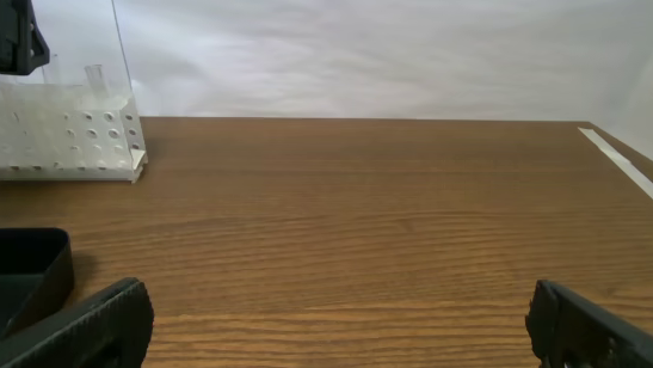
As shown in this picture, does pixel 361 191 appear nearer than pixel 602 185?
Yes

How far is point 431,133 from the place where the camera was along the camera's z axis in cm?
60.3

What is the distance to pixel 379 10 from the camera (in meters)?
0.55

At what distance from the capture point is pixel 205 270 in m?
0.34

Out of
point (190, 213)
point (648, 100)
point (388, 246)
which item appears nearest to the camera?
point (388, 246)

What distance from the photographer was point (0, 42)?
292 mm

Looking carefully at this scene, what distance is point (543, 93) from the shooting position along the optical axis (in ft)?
2.11

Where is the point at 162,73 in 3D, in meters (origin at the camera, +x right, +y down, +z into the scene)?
(-0.237, -0.161, 0.574)

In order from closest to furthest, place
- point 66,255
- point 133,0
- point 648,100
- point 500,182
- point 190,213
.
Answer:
point 66,255, point 190,213, point 500,182, point 133,0, point 648,100

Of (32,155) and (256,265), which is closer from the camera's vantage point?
(256,265)

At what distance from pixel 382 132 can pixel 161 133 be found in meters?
0.32

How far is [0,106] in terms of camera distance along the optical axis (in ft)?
1.30

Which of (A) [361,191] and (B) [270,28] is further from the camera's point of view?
(B) [270,28]

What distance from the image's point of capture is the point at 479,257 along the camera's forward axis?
368 mm

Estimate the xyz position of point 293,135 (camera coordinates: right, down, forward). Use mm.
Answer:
(-48, -70, 570)

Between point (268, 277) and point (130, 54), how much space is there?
1.346 feet

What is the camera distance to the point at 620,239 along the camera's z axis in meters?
0.40

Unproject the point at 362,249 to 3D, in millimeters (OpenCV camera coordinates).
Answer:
(35, 62, 371)

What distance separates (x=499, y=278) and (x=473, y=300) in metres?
0.04

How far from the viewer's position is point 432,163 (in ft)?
1.71

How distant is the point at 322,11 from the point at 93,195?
0.37 m

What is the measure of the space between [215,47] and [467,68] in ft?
1.26

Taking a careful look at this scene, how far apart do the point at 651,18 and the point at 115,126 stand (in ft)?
2.55
